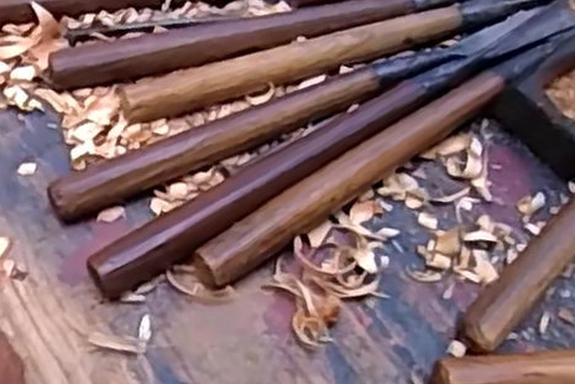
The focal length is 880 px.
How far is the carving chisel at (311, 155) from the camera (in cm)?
37.9
